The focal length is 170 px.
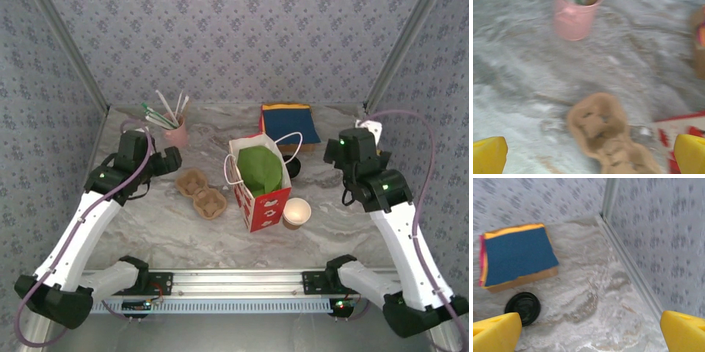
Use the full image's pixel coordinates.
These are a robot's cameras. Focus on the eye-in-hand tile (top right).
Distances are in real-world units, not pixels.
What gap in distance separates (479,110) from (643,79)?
356 mm

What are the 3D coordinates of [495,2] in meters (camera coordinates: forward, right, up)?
(0.375, -0.217, 0.197)

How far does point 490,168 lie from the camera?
8.0 cm

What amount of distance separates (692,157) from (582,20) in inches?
11.82

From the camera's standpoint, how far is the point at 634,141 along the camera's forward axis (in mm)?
361

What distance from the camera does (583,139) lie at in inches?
11.41

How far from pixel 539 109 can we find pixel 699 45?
0.437 m

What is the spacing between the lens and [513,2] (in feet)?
1.265

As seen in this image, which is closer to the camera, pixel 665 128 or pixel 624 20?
pixel 665 128

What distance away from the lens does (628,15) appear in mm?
458

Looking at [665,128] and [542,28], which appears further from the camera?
[542,28]

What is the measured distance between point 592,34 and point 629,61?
0.112 m

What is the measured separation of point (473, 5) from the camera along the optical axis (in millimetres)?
360

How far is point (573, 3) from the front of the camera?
28.7cm

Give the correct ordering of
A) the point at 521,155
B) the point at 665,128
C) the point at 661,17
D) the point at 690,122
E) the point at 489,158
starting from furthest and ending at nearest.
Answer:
the point at 661,17 > the point at 665,128 > the point at 521,155 > the point at 690,122 > the point at 489,158

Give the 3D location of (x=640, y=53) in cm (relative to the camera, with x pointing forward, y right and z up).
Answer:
(43.0, 13.2, 8.6)

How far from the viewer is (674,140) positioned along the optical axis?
1.050ft
